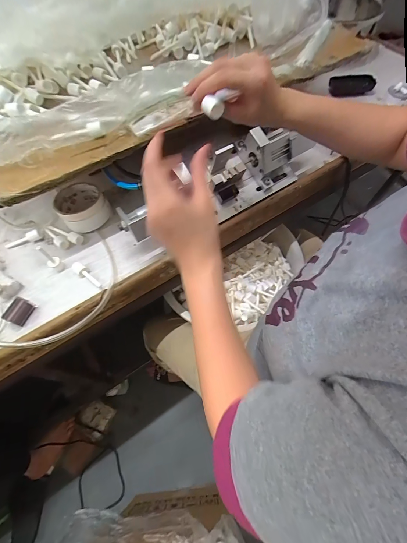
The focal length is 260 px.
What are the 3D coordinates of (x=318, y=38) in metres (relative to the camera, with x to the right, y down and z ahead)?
(0.213, -0.432, 0.481)

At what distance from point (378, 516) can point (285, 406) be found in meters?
0.08

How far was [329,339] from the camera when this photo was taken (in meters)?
0.19

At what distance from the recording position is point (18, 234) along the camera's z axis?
50.0cm

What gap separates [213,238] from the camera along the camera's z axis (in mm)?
274

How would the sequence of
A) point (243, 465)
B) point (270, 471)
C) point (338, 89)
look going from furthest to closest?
point (338, 89) → point (243, 465) → point (270, 471)

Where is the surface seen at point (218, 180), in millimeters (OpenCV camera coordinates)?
(26, -160, 462)

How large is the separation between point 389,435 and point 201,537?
20.85 inches

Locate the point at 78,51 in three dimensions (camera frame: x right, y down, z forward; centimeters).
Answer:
(-21.6, -38.0, 44.8)

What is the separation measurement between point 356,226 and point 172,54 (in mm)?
498

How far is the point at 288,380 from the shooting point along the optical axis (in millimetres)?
242

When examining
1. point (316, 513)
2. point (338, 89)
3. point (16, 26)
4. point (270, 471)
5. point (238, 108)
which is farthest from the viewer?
point (338, 89)

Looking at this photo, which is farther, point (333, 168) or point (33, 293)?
point (333, 168)

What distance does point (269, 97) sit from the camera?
300mm

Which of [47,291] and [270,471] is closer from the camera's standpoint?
[270,471]

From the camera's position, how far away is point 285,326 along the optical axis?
25.2cm

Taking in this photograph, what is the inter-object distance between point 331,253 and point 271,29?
0.47m

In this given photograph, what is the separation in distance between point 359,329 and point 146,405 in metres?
1.01

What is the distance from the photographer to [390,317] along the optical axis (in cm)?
15.5

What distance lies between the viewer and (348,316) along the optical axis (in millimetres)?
180

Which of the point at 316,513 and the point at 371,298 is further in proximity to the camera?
the point at 371,298

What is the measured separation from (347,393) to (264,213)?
425 mm

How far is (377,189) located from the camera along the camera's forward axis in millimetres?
1032
